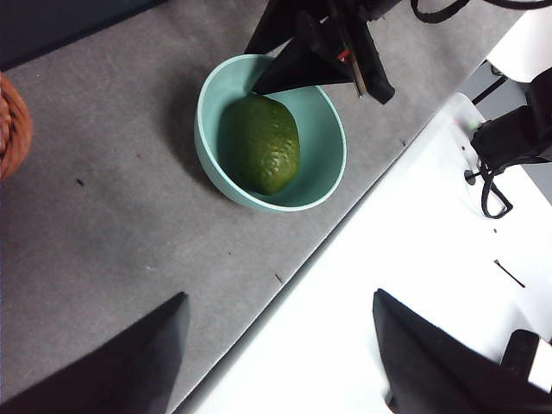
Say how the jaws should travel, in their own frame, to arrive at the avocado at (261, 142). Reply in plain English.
For the tool tip to get to the avocado at (261, 142), move it 0.016 m to the left, 0.017 m up and 0.172 m forward.

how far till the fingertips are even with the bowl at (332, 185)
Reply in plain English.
Moving straight along its axis, the tool tip reaches the level of the bowl at (332, 185) after 0.165 m.

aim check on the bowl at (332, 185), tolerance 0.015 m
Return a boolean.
false

